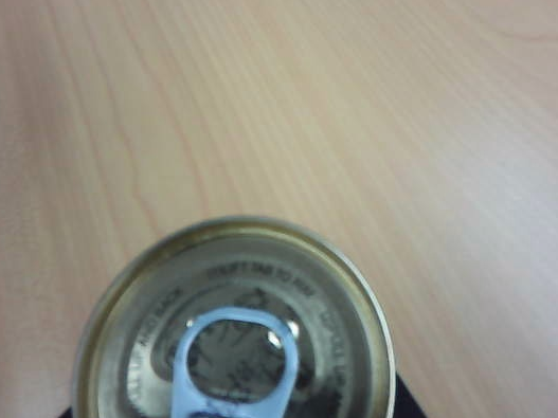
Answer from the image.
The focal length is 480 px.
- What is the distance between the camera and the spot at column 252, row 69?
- roughly 0.231 m
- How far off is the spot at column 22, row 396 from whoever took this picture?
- roughly 0.175 m
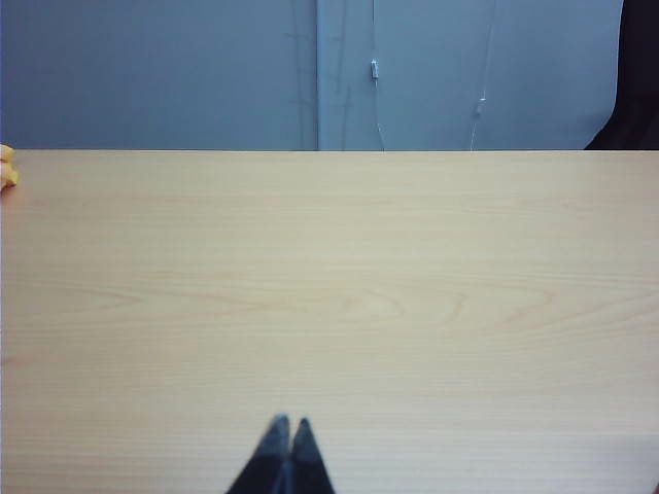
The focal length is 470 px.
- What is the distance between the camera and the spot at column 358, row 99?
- roughly 2.042 m
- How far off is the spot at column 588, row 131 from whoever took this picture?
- roughly 2.038 m
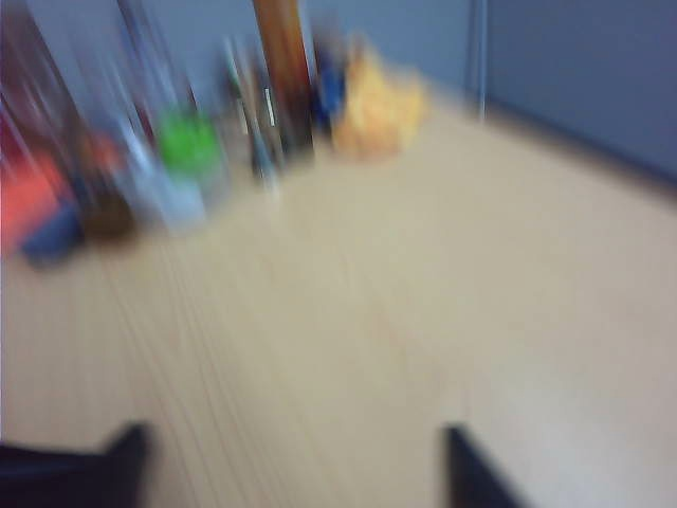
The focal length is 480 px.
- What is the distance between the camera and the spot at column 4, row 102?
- roughly 0.612 m
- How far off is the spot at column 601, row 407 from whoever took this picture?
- roughly 0.375 m
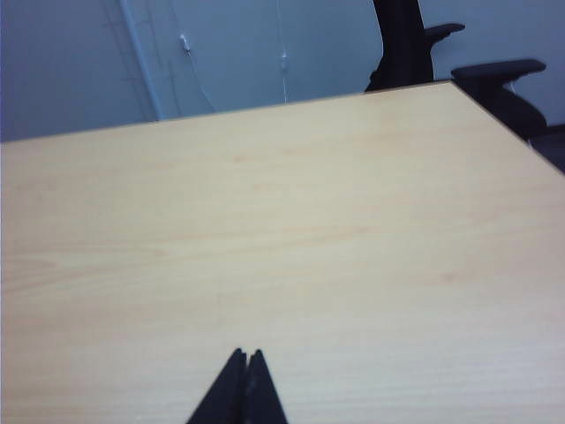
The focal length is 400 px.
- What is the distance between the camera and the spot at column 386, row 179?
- roughly 0.464 m
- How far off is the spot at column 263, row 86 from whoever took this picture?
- roughly 2.053 m
